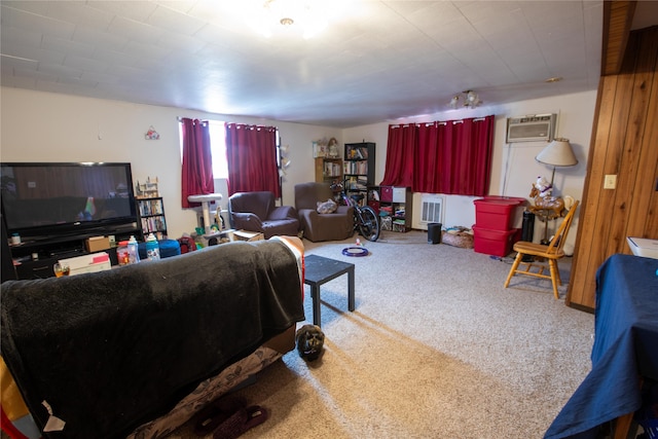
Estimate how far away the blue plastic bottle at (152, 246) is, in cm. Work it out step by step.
Opposite edges: (150, 232), (154, 260)
True size ≈ 33.6 cm
Size in pixels = √((154 − 150)² + (260 − 232)²) = 28 px
Focal length ≈ 290 px
Distance from the camera = focal length × true size / size in pixels = 290 × 33.6 / 28 = 348.0 cm
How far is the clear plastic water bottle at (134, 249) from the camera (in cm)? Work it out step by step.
Opposite edges: (131, 235), (134, 263)
True size ≈ 32.6 cm
Size in pixels = √((134 − 131)² + (263 − 235)²) = 28 px
Distance from the camera = focal length × true size / size in pixels = 290 × 32.6 / 28 = 337.6 cm
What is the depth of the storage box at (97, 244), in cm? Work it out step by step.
Opposite edges: (86, 245), (110, 242)
True size ≈ 27.0 cm
Size in pixels = √((110 − 86)² + (245 − 242)²) = 24 px
Distance from the camera = focal length × true size / size in pixels = 290 × 27.0 / 24 = 326.2 cm
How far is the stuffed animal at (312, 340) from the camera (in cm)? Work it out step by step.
Opposite edges: (310, 324), (310, 361)
True size ≈ 24.7 cm
Size in pixels = 361 − 324 = 37 px
Distance from the camera = focal length × true size / size in pixels = 290 × 24.7 / 37 = 193.6 cm
